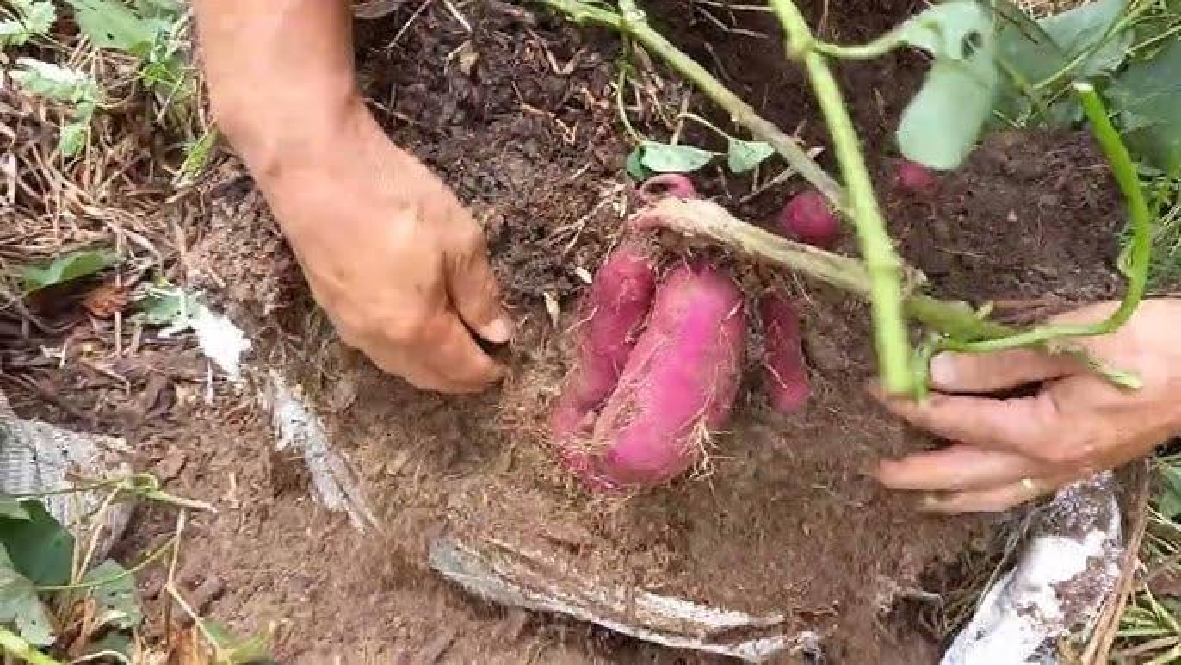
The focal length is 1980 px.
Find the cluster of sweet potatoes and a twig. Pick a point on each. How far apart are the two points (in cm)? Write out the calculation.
Cluster of sweet potatoes: at (680, 348), depth ~ 98.2 cm
Twig: at (806, 262), depth ~ 90.1 cm
Gap in the image plane ~ 6.7 cm
Depth gap = 98.2 - 90.1 = 8.1 cm
Distance = sqrt(gap in the image plane**2 + depth gap**2) = sqrt(6.7**2 + 8.1**2) = 10.5 cm
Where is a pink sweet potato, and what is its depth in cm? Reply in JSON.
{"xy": [603, 345], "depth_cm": 102.5}
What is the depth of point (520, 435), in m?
1.072
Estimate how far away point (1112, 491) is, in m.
1.172
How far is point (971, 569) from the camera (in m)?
1.221
